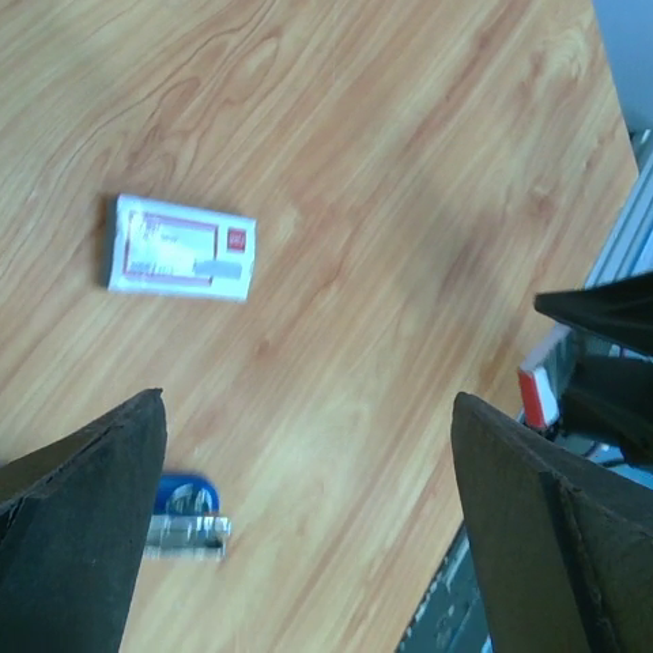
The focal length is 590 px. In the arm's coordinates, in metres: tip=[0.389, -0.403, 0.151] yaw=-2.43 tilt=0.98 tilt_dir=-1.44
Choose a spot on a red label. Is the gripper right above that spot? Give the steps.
Red label: at (236, 237)
Where the gripper would land: (106, 339)
Offset right in the image ≈ 0.058 m
Offset up in the image ≈ 0.045 m
Image right, in the arm's axes = (cos(yaw), sin(yaw)) = (cos(-2.43), sin(-2.43)) = (-0.757, -0.653)
Image up, in the arm's axes = (-sin(yaw), cos(yaw)) = (0.653, -0.757)
Move = offset right × image right + offset up × image up = 0.058 × (-0.757, -0.653) + 0.045 × (0.653, -0.757) = (-0.015, -0.072) m
Goal = tip + move = (0.389, -0.403) + (-0.015, -0.072) = (0.374, -0.475) m
Length of the move = √((-0.015)² + (-0.072)²) = 0.074 m
Lined up (within 0.02 m)? 0.074 ≥ 0.02, so no
